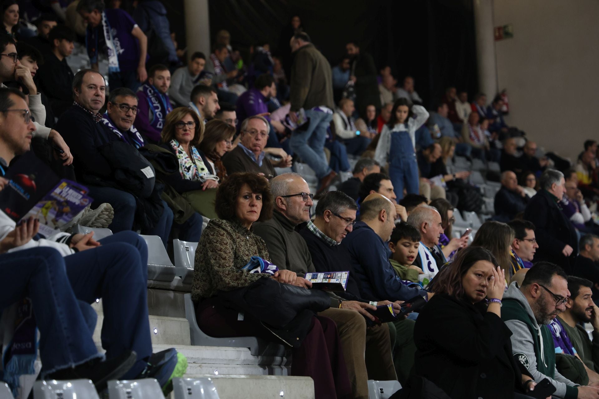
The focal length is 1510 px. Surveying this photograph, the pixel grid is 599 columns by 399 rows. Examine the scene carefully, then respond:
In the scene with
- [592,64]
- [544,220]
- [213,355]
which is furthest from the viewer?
[592,64]

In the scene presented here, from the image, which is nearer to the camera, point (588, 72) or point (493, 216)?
point (493, 216)

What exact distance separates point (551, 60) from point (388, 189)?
1773cm

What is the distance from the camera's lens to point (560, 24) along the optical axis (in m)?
27.1

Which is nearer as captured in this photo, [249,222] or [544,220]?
[249,222]

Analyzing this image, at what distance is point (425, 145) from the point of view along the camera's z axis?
17.3 m

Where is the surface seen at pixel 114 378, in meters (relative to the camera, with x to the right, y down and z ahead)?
(-0.50, 0.49, 4.11)

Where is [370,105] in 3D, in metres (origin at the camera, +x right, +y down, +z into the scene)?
(0.90, -1.20, 19.25)

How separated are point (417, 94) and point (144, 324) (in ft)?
69.4

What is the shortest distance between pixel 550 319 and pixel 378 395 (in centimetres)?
155

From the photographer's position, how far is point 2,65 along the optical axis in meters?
7.61

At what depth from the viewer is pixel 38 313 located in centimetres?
408

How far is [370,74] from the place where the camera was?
19.7 metres

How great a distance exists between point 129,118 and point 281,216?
133cm

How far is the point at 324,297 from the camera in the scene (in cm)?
598

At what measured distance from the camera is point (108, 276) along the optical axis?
4.43 metres

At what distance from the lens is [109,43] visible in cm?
1243

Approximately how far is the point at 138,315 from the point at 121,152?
291 centimetres

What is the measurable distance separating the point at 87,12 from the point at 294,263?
619cm

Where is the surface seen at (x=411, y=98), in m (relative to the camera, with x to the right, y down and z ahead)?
(1.72, -1.54, 23.09)

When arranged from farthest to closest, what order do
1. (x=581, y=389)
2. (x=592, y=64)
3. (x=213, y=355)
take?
(x=592, y=64) → (x=581, y=389) → (x=213, y=355)

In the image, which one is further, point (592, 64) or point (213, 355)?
point (592, 64)

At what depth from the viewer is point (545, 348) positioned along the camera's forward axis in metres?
7.04
